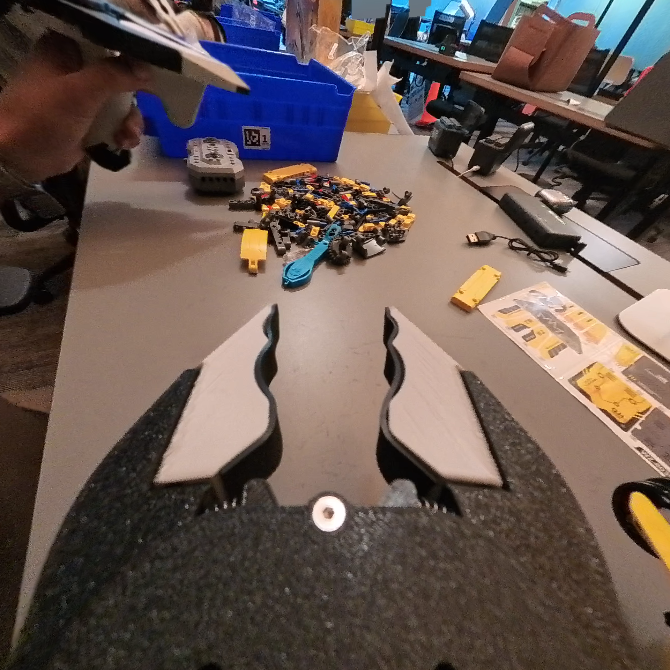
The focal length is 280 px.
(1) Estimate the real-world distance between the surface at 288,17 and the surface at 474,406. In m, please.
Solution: around 1.212 metres
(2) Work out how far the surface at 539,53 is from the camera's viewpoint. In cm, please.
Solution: around 147.2 centimetres
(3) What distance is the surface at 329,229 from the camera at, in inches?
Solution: around 12.2 inches
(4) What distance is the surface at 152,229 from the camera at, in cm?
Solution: around 29.2 centimetres
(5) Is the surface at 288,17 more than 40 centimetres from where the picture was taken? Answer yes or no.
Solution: yes
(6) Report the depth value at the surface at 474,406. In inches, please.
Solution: around 3.1 inches
